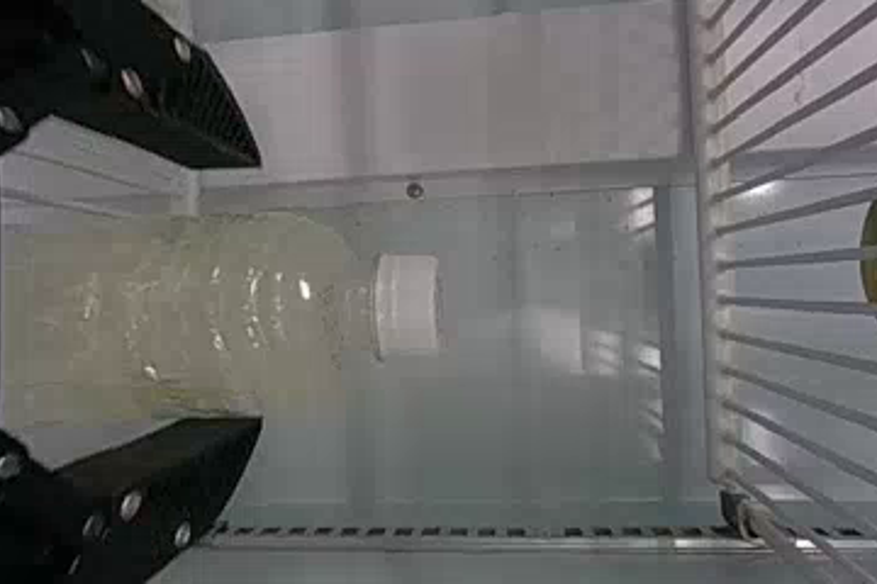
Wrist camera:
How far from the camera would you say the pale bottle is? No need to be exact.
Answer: 14 cm.
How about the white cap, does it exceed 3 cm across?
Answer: Nope.
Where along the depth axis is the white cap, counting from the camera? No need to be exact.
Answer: 15 cm.
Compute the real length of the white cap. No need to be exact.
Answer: 3 cm.
